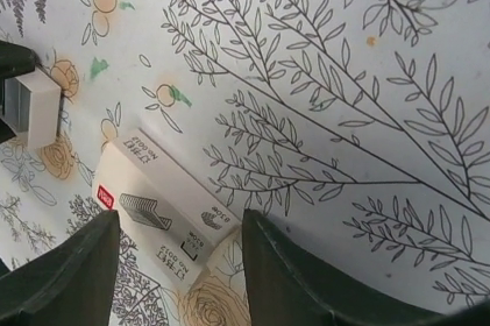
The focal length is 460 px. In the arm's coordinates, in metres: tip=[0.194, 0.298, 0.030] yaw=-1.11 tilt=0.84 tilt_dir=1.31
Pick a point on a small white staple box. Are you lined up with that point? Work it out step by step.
Small white staple box: at (172, 219)
Spot straight below the gripper: (185, 217)
Gap right in the image ≈ -0.004 m
Gap up in the image ≈ -0.002 m
Image right, in the arm's axes = (cos(yaw), sin(yaw)) = (cos(-1.11), sin(-1.11)) = (0.445, -0.896)
Image up, in the arm's axes = (-sin(yaw), cos(yaw)) = (0.896, 0.445)
Move = gap right × image right + gap up × image up = -0.004 × (0.445, -0.896) + (-0.002) × (0.896, 0.445) = (-0.004, 0.003) m
Target = tip + move = (0.194, 0.298) + (-0.004, 0.003) = (0.190, 0.301) m
Length of the move = √((-0.004)² + 0.003²) = 0.005 m
Lined up (within 0.02 m)? 0.005 < 0.02, so yes
